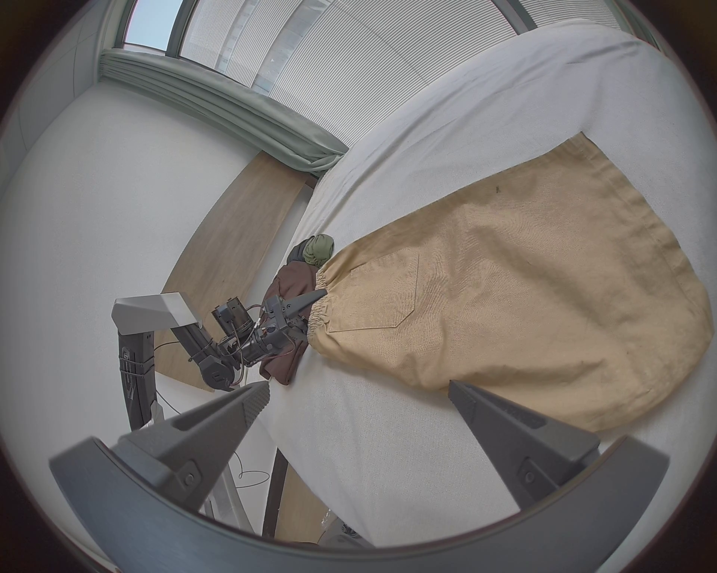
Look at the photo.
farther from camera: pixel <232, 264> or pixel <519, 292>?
Pixel <232, 264>.
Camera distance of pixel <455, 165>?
Roughly 28.0 cm.
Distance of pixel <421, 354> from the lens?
Roughly 18.0 cm.
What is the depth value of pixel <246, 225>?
Roughly 95.8 cm.
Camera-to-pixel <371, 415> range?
Roughly 21.5 cm.
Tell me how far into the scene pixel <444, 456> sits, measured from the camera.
Roughly 13.2 cm.
